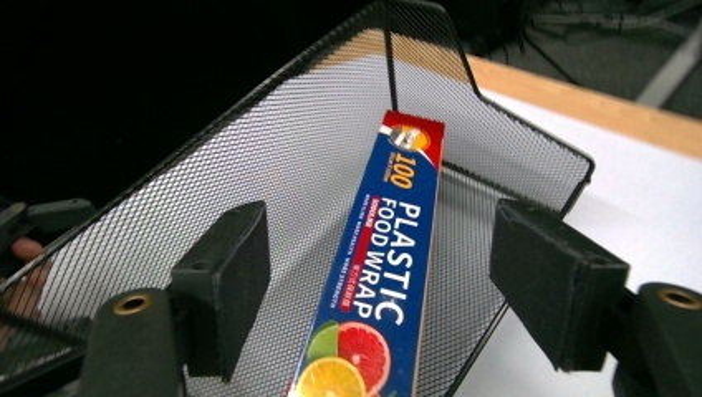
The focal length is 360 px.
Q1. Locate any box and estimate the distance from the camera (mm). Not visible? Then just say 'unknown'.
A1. <398, 240>, 211 mm

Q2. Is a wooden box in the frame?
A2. no

